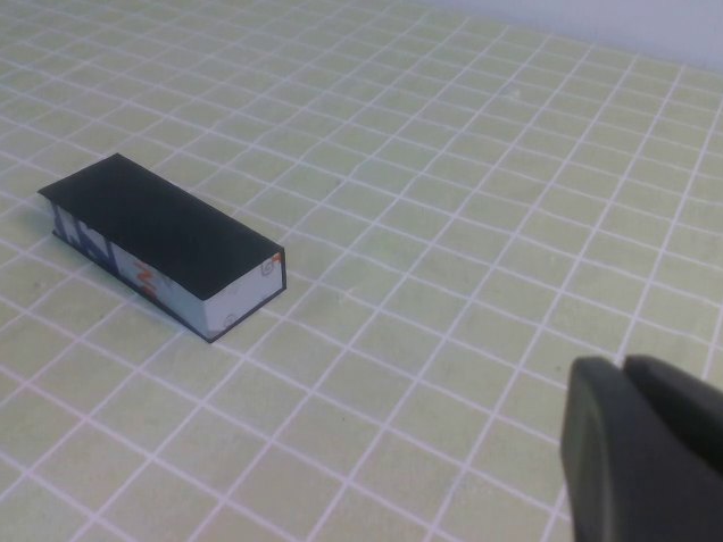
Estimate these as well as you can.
Say whether the surface at (672, 280) sits closer to the lens than the surface at (676, 472) does. Answer yes or no. -> No.
How far is the surface at (422, 411) to the case @ (158, 231)? Give it in m. -> 0.207 m.
Estimate depth: the surface at (422, 411). Give it in m. -> 0.406 m.
From this vantage point, how far off is the case @ (158, 231)? Give it in m. -> 0.453 m.
Judge whether the surface at (60, 324) lies more than 0.3 m away from the camera. Answer yes or no. -> Yes.
